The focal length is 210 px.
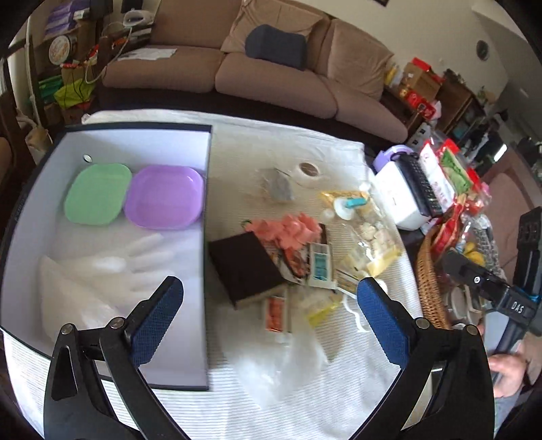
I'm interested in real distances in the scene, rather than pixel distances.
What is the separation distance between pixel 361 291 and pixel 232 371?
216mm

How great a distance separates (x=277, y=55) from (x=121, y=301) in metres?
1.296

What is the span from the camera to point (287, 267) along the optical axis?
28.9 cm

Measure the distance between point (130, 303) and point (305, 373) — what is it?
253mm

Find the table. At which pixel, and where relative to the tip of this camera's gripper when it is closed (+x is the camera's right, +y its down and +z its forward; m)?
[305, 389], offset (0.051, 0.207, 0.088)

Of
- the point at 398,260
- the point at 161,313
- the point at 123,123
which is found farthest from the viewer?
the point at 398,260

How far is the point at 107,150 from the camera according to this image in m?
0.269

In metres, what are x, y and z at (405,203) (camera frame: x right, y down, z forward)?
(0.320, -0.035, 0.416)

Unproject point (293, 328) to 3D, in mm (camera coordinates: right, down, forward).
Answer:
(32, 145, 248)

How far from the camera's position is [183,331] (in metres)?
0.221

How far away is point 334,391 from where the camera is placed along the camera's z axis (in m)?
0.224

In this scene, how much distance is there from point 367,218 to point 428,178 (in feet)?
0.868

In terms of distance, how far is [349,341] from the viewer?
27.8 centimetres

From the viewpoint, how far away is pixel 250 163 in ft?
1.390

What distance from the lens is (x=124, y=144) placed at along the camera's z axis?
0.268 m

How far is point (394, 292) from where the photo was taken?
35.6 cm

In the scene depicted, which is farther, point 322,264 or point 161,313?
point 322,264

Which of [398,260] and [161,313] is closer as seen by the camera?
[161,313]
